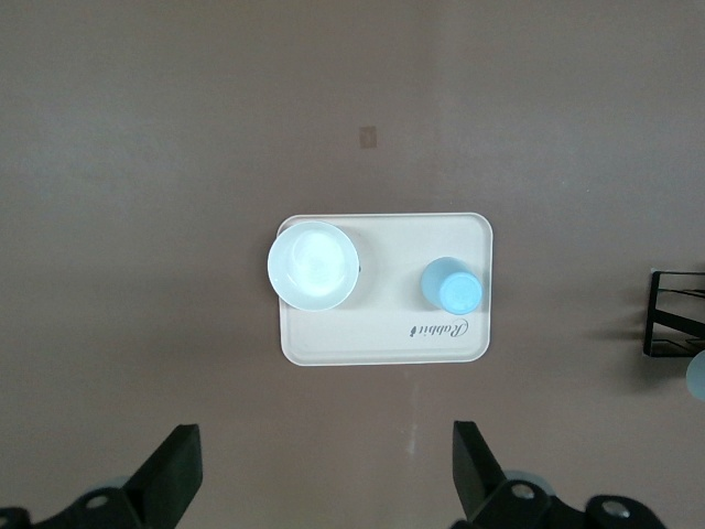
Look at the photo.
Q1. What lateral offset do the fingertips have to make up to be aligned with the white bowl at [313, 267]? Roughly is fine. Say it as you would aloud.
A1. Left by five centimetres

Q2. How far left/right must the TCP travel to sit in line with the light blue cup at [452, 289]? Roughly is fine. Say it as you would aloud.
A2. Right by thirteen centimetres

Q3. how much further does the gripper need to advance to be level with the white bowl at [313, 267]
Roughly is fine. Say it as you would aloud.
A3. Forty-three centimetres

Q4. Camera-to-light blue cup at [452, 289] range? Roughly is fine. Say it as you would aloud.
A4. Fifty-four centimetres

